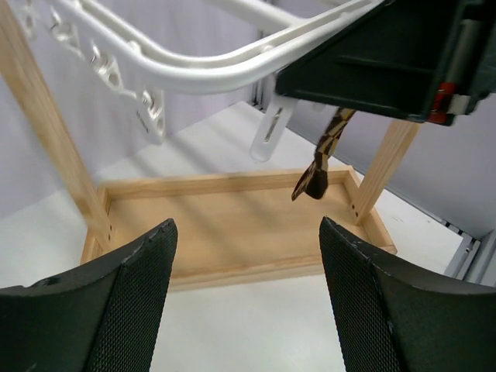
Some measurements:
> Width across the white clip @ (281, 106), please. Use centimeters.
1.5 centimeters
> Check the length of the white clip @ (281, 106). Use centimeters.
4.5 centimeters
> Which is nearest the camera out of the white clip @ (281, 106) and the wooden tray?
the white clip
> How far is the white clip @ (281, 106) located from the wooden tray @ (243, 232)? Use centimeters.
46.0 centimeters
